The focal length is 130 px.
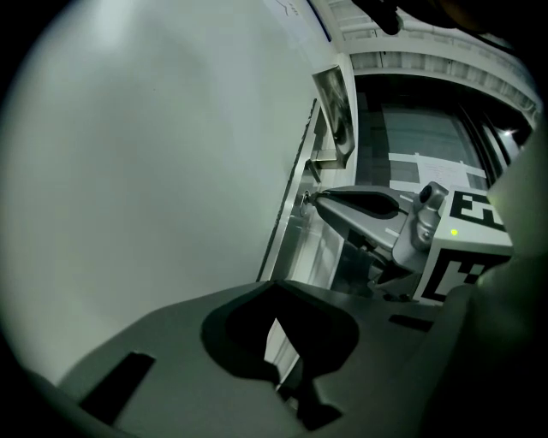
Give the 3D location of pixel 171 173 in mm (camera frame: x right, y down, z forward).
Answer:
(-62, -27, 64)

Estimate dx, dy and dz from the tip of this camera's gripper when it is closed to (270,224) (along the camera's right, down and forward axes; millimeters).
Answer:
(-13, -46, 39)

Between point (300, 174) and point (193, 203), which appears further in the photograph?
point (300, 174)

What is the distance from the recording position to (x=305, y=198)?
17.7 centimetres

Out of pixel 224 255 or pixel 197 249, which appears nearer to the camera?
pixel 197 249

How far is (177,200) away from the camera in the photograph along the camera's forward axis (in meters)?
0.07

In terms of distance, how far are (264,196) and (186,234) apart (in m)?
0.08

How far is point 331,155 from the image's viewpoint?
6.43 inches

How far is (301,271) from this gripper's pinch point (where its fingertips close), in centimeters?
10.3

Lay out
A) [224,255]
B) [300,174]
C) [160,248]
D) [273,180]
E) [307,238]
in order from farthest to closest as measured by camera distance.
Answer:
[307,238] > [300,174] > [273,180] > [224,255] > [160,248]

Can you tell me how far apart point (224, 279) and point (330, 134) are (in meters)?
0.34

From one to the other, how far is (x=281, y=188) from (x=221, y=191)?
0.08m

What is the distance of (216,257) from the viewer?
0.10 m

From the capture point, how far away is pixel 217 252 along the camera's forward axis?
99 millimetres

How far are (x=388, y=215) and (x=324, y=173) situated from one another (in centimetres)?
14.4

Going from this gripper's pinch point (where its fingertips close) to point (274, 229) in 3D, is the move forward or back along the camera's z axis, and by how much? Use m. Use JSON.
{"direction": "forward", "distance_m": 0.045}

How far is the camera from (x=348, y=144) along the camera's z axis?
0.423 ft

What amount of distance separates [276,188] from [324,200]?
2.31 inches

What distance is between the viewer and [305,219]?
188 mm

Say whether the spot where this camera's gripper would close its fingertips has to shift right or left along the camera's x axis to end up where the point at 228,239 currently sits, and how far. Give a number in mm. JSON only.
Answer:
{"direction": "left", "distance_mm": 47}

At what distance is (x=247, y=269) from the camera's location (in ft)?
0.43

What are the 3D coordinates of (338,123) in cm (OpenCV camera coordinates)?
(6.7, -9.8, 10.8)

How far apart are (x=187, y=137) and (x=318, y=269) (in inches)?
9.53

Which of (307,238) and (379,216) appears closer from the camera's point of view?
(379,216)

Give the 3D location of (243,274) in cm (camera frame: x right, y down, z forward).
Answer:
(-3.2, 5.9, 12.7)

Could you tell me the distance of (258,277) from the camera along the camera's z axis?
146 mm

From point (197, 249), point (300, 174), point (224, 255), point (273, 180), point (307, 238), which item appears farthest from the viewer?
point (307, 238)
